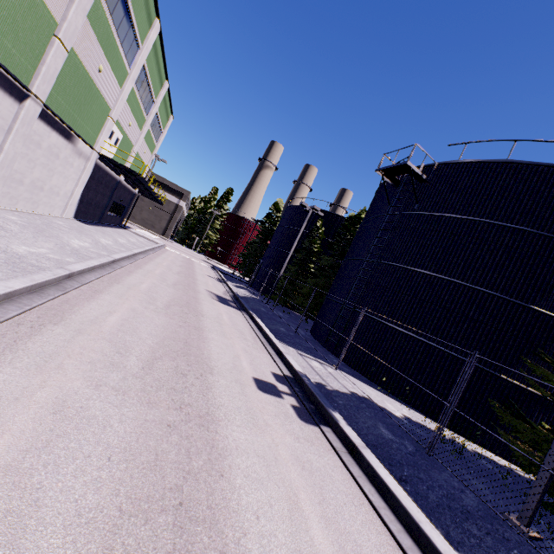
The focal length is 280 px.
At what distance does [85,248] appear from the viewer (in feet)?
47.3

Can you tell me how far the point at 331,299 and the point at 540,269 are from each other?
10508mm

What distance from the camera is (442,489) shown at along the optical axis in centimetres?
627

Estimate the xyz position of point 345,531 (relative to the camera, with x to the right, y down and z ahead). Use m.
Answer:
(0.95, 3.50, 3.82)

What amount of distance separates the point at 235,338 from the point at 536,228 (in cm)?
1348

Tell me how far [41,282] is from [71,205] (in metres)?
16.1

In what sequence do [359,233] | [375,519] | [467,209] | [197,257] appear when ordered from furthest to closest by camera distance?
[197,257]
[359,233]
[467,209]
[375,519]

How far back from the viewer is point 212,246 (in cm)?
6275

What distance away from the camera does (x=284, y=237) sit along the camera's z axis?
1387 inches

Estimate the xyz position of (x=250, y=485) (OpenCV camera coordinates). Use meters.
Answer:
(-0.36, 2.87, 3.82)

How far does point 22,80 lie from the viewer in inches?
424

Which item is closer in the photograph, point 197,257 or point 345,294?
point 345,294

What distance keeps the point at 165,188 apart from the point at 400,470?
61.1m

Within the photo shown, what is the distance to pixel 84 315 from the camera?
648 cm

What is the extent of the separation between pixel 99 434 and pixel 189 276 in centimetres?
1792

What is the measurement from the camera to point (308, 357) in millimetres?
13070

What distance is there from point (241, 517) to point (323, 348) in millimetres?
13875

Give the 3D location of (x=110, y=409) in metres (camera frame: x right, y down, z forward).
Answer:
(-2.39, 1.90, 3.97)

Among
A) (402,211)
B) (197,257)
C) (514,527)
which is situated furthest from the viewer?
(197,257)

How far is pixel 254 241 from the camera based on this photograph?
46688mm

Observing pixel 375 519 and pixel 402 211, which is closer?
pixel 375 519

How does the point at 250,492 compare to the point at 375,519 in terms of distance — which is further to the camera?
the point at 375,519

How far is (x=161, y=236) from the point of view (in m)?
54.4
